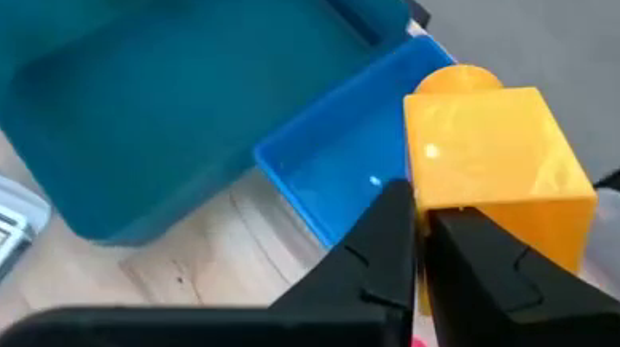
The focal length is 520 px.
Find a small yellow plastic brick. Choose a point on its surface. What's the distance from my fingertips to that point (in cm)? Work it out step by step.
Where the fingertips would meet: pixel (419, 201), depth ~ 10.9 cm
Small yellow plastic brick: pixel (491, 158), depth ~ 9.9 cm
Forward = object depth - fingertip depth = 9.9 - 10.9 = -1.0 cm
Right of the fingertips ~ 1.3 cm
Down from the fingertips ~ -1.0 cm
Straight-line distance = sqrt(forward**2 + right**2 + down**2) = sqrt((-1.0)**2 + 1.3**2 + (-1.0)**2) = 1.9 cm
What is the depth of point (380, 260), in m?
0.070
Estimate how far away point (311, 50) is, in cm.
41.8
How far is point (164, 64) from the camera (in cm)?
39.2
